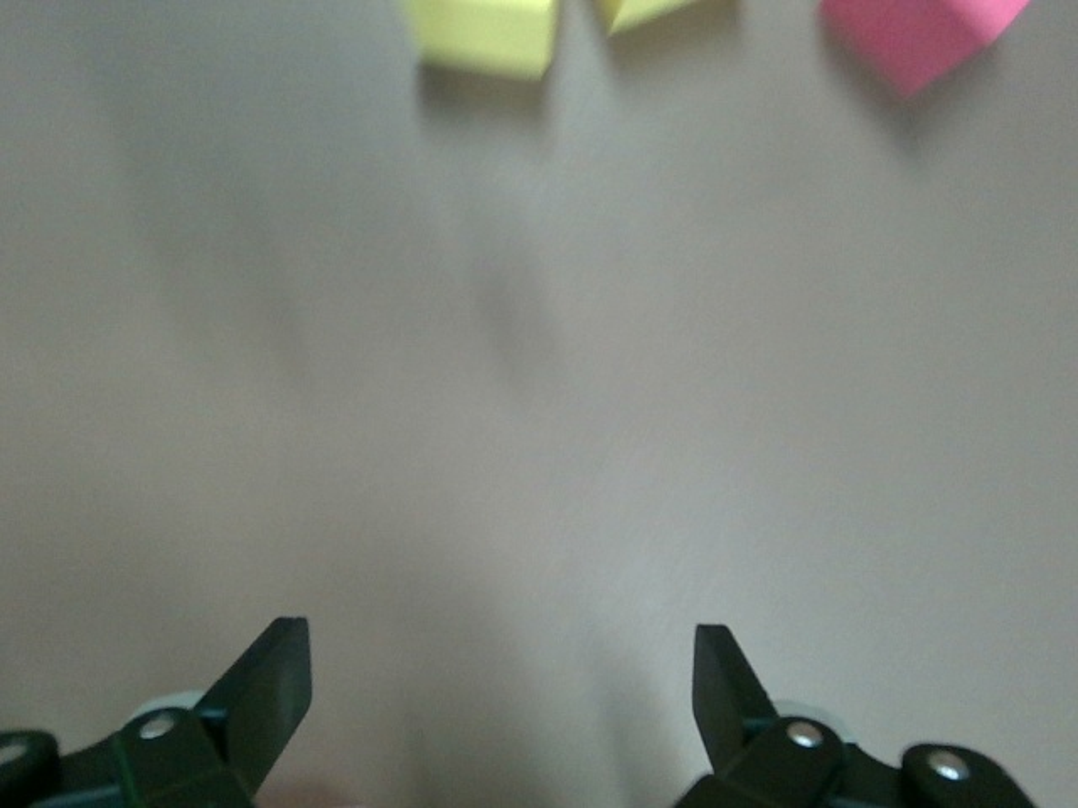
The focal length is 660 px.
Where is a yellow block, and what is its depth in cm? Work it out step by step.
Position in the image: (502, 37)
Edge pixels: (416, 39), (553, 39)
Size in the image = 553 - 416 = 137 px
Physical size ≈ 5.9 cm
Distance = focal length × physical size / size in the image = 660 × 5.9 / 137 = 28.4 cm
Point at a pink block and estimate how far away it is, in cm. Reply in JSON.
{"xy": [912, 41], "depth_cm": 27.1}
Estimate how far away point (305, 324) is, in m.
0.299
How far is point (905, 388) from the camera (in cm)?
31.4
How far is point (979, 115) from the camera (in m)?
0.306
